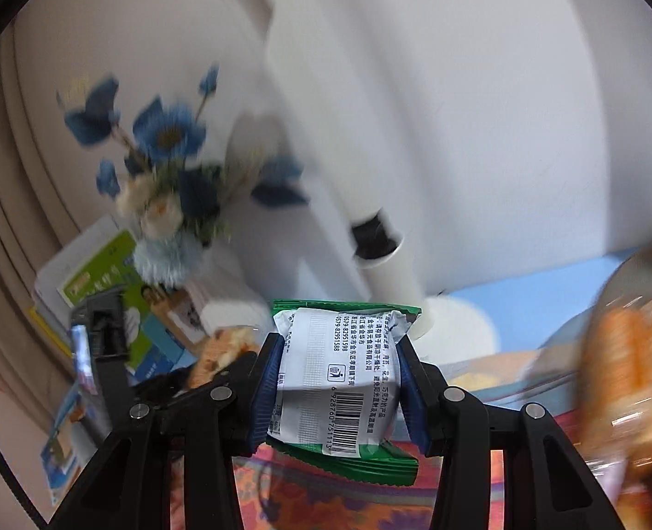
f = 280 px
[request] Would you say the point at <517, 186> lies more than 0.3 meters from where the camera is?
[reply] No.
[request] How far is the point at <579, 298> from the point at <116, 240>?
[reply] 0.659 meters.
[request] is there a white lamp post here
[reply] Yes.
